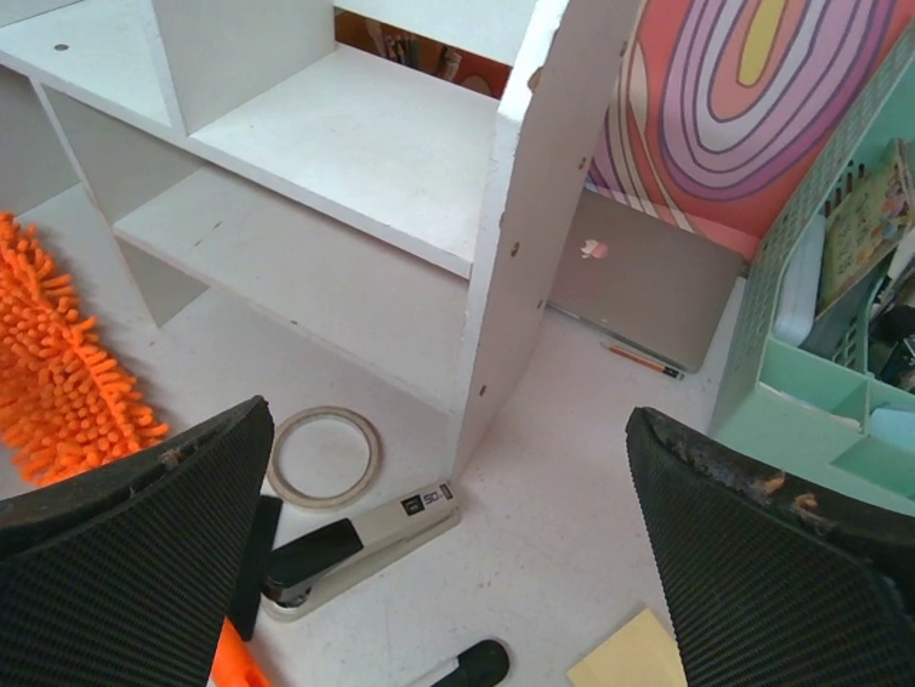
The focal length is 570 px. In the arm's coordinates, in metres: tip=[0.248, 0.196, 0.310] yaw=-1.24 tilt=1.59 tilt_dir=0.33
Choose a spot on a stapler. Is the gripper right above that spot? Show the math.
Stapler: at (312, 568)
Where the gripper would land: (418, 668)
Error right in the image: about -0.072 m
Error up in the image: about 0.044 m
Image right, in the arm's axes = (cos(yaw), sin(yaw)) = (cos(-1.24), sin(-1.24)) = (0.325, -0.946)
Image up, in the arm's axes = (-sin(yaw), cos(yaw)) = (0.946, 0.325)
Move = error right * image right + error up * image up = -0.072 * (0.325, -0.946) + 0.044 * (0.946, 0.325) = (0.018, 0.082) m
New position = tip + move = (0.248, 0.196) + (0.018, 0.082) = (0.266, 0.278) m
Distance to move = sqrt(0.018^2 + 0.082^2) = 0.084 m
Lined up (within 0.02 m)? 0.084 >= 0.02, so no
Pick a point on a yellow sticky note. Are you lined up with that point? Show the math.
Yellow sticky note: at (639, 657)
Where the gripper would land: (418, 668)
Error right in the image: about 0.153 m
Error up in the image: about 0.010 m
Image right, in the arm's axes = (cos(yaw), sin(yaw)) = (cos(-1.24), sin(-1.24)) = (0.325, -0.946)
Image up, in the arm's axes = (-sin(yaw), cos(yaw)) = (0.946, 0.325)
Move = error right * image right + error up * image up = 0.153 * (0.325, -0.946) + 0.010 * (0.946, 0.325) = (0.059, -0.141) m
New position = tip + move = (0.248, 0.196) + (0.059, -0.141) = (0.307, 0.055) m
Distance to move = sqrt(0.059^2 + (-0.141)^2) = 0.153 m
Lined up (within 0.02 m)? 0.153 >= 0.02, so no
